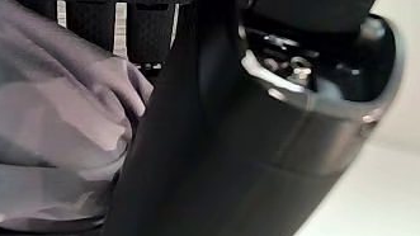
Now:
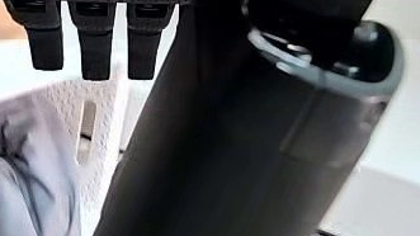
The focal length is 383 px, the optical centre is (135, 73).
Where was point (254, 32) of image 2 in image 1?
on the gripper
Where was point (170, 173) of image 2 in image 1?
on the gripper
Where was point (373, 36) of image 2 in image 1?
on the gripper
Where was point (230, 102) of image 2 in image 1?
on the gripper
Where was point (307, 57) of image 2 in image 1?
on the gripper
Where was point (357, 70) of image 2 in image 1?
on the gripper
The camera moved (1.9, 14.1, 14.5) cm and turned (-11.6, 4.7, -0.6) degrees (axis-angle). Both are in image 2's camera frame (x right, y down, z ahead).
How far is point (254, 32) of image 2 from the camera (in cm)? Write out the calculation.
Same point in image 1: it moves with the camera, so can't triangulate
Depth by eye ≈ 5.7 cm
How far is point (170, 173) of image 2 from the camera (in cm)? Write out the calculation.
Same point in image 1: it moves with the camera, so can't triangulate
Depth by eye ≈ 6.6 cm
